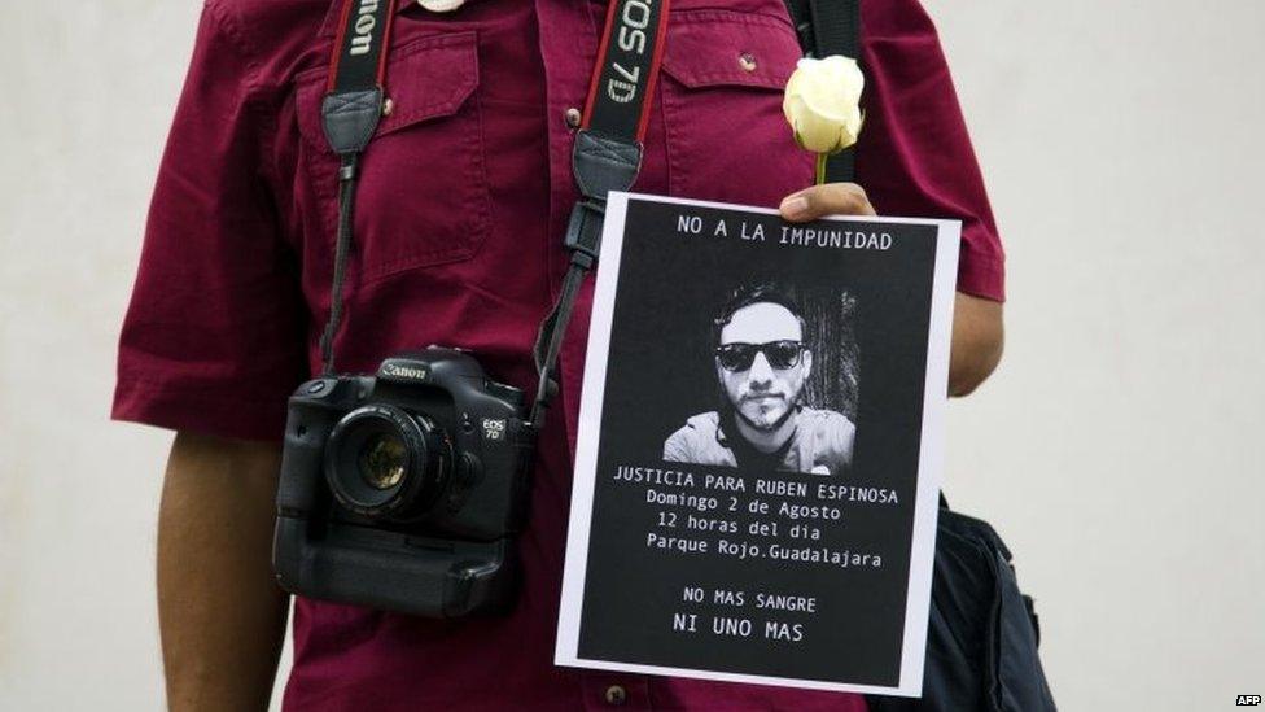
Report the depth value at the camera at (405, 486). Use m. -> About 1.50 metres.
Depth of the camera lens at (388, 462) from the viewer (m)? -> About 1.53 metres.
how far the camera lens at (388, 462) from the camera at (405, 486)
Use m. -> About 0.04 metres.
